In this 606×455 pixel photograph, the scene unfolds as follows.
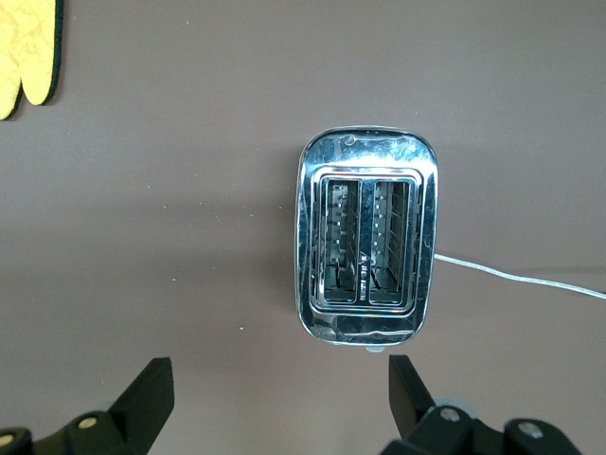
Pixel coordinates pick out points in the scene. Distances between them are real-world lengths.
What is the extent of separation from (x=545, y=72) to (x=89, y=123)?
694 mm

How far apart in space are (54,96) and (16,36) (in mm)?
93

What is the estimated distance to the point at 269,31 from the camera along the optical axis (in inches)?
21.13

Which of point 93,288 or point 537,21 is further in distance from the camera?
point 93,288

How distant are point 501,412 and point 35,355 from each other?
82.9 cm

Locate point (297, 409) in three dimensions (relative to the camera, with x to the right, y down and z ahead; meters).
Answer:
(-0.013, 0.320, 0.645)

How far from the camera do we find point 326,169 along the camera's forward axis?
393 millimetres

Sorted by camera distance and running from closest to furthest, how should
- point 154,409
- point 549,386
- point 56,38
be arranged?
point 154,409
point 56,38
point 549,386

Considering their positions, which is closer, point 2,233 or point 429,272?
point 429,272

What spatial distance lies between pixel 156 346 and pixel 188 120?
1.276ft

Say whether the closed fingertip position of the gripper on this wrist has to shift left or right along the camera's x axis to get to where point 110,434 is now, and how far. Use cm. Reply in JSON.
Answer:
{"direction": "left", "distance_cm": 4.3}

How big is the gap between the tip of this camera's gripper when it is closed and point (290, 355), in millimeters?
490

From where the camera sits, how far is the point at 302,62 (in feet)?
1.776

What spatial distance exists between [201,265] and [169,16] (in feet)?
1.262

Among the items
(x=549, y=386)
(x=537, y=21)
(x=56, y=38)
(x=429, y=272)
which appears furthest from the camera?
(x=549, y=386)

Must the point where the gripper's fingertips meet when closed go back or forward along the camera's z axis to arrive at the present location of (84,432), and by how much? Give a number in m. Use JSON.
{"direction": "back", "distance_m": 0.064}

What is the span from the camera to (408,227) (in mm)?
405

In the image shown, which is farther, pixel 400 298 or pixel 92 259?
pixel 92 259

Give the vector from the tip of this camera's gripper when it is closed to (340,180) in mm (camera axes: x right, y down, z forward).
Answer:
(51, -115, 256)

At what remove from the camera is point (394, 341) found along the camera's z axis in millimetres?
422

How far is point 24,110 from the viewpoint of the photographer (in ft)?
1.895

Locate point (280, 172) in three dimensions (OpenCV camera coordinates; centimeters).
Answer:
(-3.8, -8.9, 57.2)

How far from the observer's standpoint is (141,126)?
0.572 m

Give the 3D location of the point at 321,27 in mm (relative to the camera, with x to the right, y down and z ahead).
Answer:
(24, -295, 531)

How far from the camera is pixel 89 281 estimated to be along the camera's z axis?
623 mm

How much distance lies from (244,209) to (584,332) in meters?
0.583

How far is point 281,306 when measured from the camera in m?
0.612
